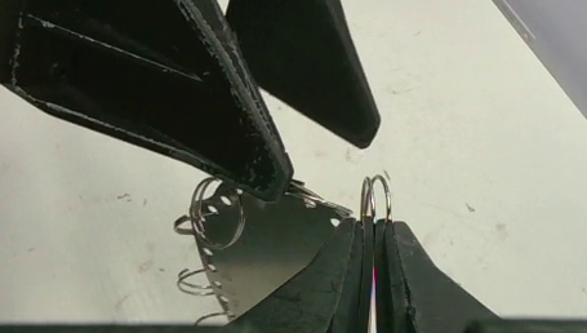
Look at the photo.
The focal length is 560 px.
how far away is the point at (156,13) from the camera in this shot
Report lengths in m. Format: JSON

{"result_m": 0.153}

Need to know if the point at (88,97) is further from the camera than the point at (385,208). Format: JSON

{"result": false}

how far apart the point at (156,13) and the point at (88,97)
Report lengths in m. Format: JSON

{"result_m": 0.035}

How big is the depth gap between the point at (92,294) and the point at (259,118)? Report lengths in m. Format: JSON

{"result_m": 0.248}

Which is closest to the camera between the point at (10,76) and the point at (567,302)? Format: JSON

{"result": "point at (10,76)"}

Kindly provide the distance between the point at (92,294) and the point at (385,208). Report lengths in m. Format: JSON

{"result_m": 0.253}

